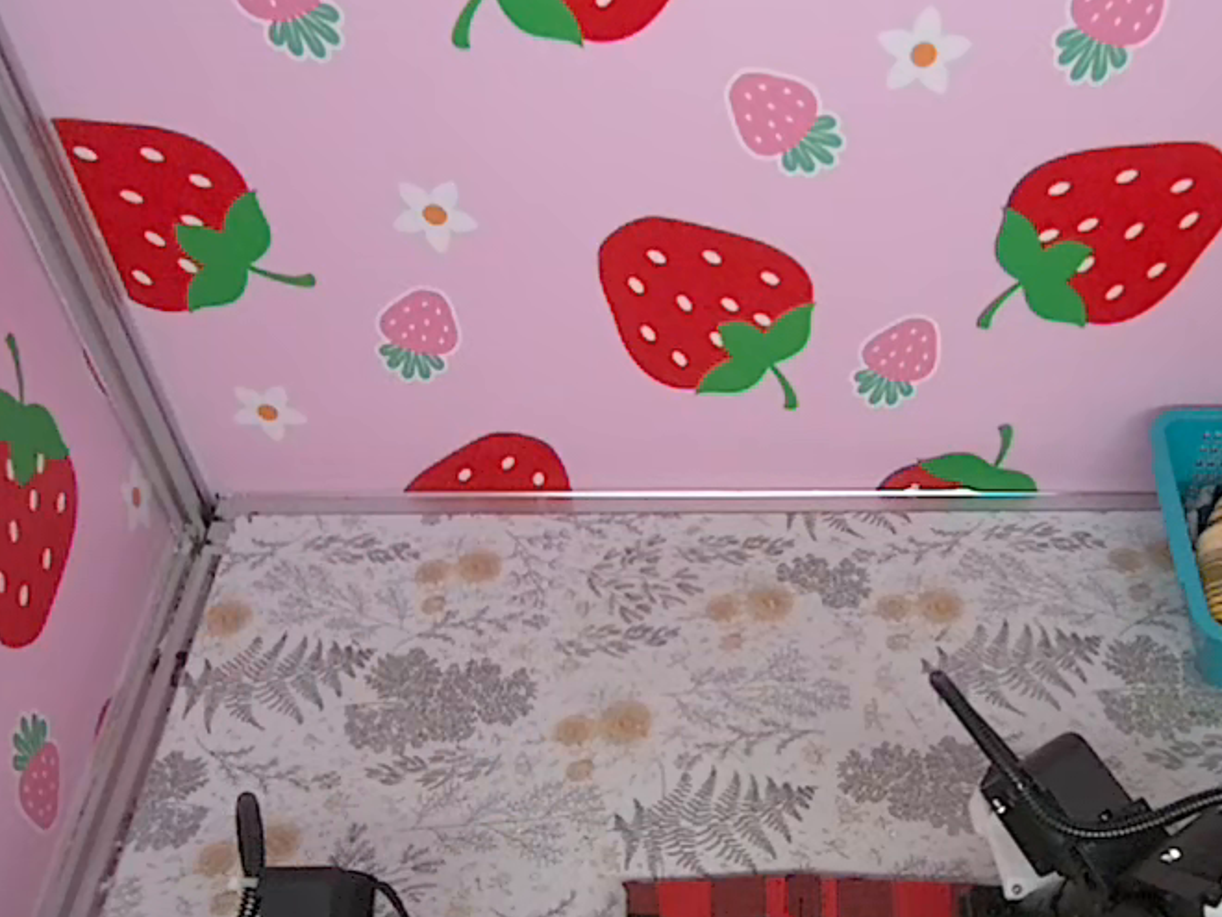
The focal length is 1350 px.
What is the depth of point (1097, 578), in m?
1.18
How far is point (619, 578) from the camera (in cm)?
118.3
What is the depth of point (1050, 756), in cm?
71.4
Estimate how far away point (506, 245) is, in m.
1.08
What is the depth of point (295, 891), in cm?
70.5
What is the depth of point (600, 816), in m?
1.03
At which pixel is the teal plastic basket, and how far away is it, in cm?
(1195, 449), 117.4 cm
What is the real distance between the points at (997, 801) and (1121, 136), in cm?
55.1
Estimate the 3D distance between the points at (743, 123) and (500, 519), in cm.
42.3
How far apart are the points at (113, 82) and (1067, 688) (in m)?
0.85
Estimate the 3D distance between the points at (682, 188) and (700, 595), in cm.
33.7
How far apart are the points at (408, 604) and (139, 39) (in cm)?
46.3
